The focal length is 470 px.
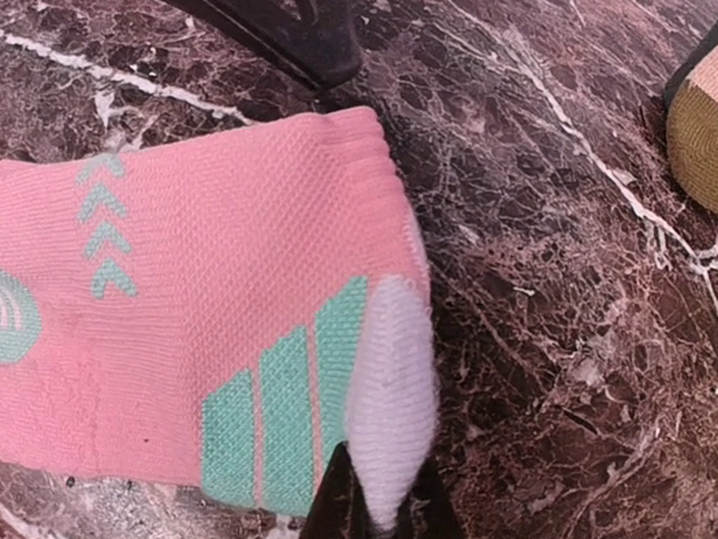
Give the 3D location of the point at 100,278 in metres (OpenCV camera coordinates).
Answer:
(-0.063, 0.002, 0.102)

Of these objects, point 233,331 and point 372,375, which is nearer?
point 372,375

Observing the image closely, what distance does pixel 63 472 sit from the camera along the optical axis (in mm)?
109

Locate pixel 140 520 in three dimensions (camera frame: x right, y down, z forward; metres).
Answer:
(-0.070, 0.078, 0.122)

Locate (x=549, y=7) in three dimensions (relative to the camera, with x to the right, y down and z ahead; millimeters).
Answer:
(108, -152, 226)

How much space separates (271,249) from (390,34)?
14.9cm

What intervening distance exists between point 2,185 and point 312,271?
0.316ft

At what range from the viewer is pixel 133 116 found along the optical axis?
6.59 inches

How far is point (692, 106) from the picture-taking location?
16.6 centimetres

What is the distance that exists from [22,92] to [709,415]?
13.34 inches

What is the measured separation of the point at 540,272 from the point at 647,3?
0.25 m

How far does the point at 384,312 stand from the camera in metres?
0.08

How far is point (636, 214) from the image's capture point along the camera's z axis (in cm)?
18.6

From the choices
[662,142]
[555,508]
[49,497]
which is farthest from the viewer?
[662,142]

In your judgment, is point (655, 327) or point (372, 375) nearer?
point (372, 375)

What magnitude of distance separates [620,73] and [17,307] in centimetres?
28.9

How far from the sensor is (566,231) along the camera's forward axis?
0.579 ft

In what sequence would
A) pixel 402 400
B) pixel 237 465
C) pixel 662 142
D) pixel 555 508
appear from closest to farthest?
pixel 402 400 < pixel 237 465 < pixel 555 508 < pixel 662 142

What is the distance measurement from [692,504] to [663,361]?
65mm

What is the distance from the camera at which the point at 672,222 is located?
18.8 centimetres

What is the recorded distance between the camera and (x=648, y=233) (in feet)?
0.60

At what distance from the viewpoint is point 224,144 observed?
0.10m

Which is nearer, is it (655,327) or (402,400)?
(402,400)
